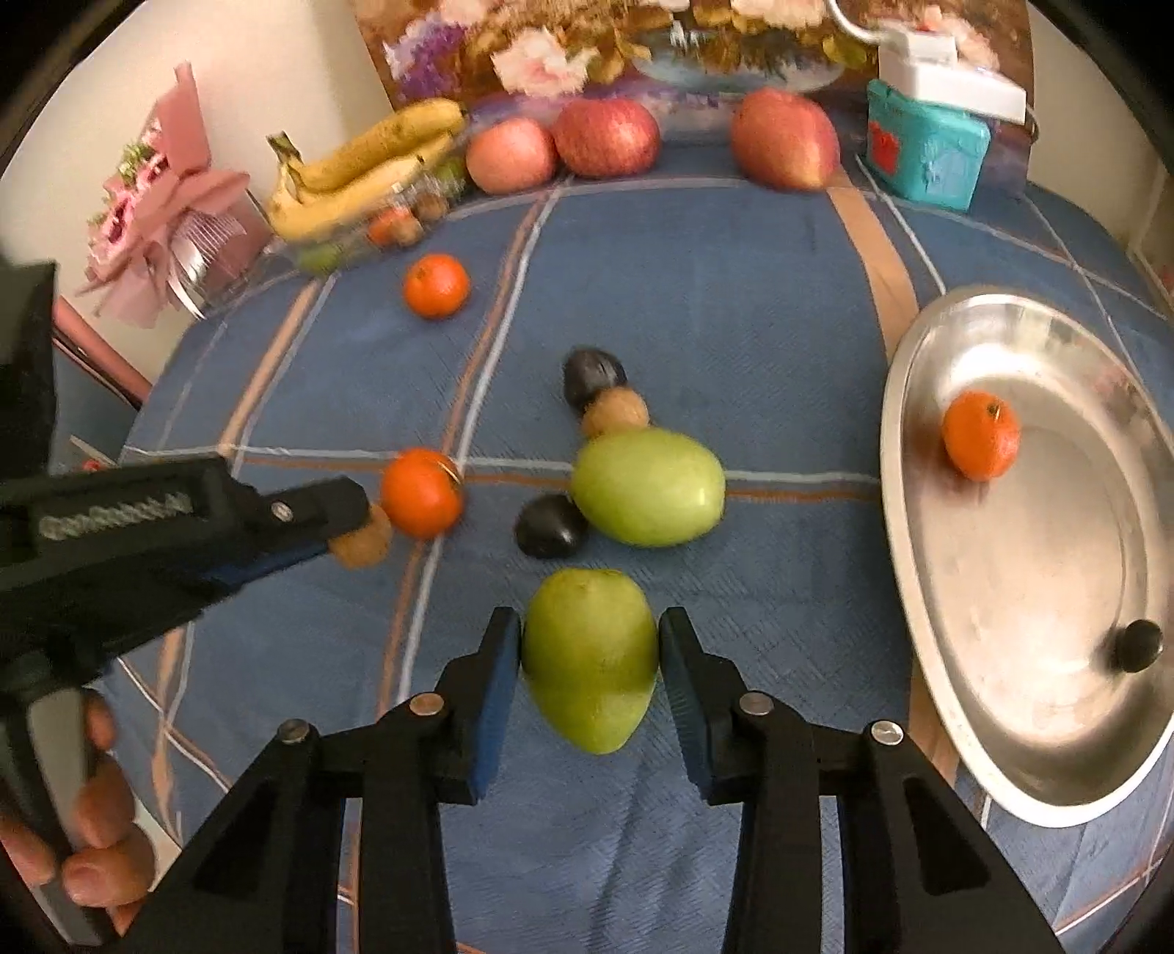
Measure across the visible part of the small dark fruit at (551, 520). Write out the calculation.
Real size ≈ 2.2 cm
Opposite edges: (551, 494), (551, 558)
Size in pixels = 558 - 494 = 64 px
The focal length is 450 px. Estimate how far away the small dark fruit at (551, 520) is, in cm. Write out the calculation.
Distance = focal length × real size / size in pixels = 450 × 2.2 / 64 = 15.5 cm
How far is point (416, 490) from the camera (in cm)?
15.9
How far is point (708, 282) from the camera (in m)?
0.196
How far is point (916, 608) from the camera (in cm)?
9.8
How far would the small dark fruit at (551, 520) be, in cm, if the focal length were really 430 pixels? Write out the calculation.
Distance = focal length × real size / size in pixels = 430 × 2.2 / 64 = 14.8 cm
